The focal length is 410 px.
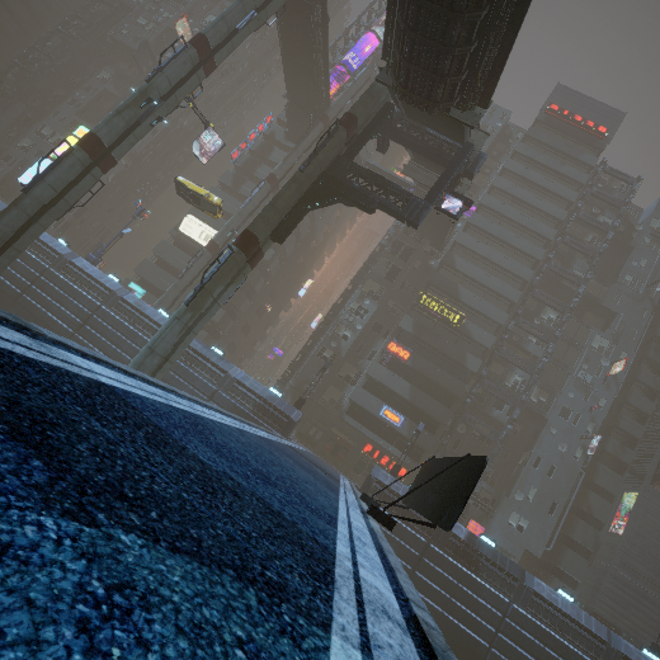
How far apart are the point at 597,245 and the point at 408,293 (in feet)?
77.9

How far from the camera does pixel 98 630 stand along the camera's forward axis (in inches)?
42.7

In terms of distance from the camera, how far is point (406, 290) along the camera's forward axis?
152ft

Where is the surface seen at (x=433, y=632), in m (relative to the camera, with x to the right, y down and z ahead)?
(0.86, 2.49, 3.39)

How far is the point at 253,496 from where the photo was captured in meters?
3.76

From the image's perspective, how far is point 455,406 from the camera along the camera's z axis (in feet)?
138

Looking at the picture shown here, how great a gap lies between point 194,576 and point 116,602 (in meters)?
0.50

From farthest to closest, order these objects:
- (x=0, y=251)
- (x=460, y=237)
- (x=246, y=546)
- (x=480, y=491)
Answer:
(x=460, y=237)
(x=480, y=491)
(x=0, y=251)
(x=246, y=546)

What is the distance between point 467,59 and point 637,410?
142 feet

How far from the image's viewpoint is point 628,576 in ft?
116

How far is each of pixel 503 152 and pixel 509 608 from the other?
162 feet

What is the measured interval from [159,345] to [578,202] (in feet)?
161

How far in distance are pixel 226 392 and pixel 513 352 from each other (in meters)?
31.3

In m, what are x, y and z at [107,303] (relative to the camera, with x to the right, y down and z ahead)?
(-17.94, -2.13, 33.26)

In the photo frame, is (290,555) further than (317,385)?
No

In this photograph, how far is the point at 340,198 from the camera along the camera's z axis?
2179cm

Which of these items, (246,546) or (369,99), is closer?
(246,546)

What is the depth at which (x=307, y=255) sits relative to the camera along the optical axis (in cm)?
5666

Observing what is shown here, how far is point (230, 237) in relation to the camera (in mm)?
38636

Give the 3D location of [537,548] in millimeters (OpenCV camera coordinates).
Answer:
(19341, 20320, 37723)

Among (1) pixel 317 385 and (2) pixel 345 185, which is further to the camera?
(1) pixel 317 385

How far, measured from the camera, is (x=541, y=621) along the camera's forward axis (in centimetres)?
2570

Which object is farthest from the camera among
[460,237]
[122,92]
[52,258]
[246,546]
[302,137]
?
[122,92]
